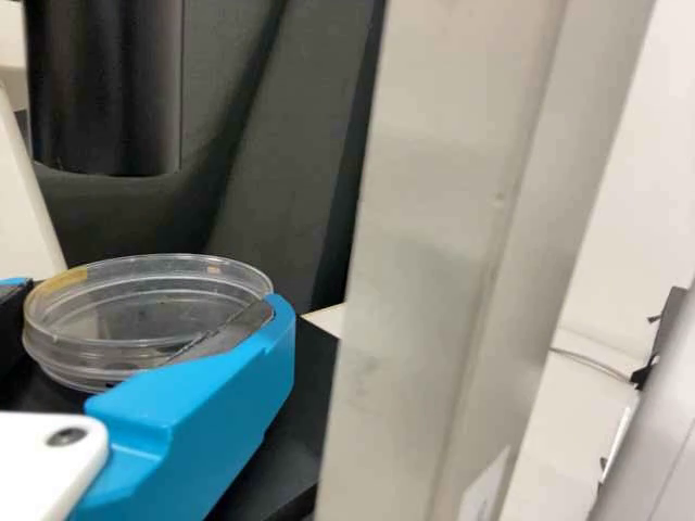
**Question:** What's the range from the camera to the surface at (692, 444)? Answer in a sentence.
**Answer:** It's roughly 10.1 centimeters from the lens.

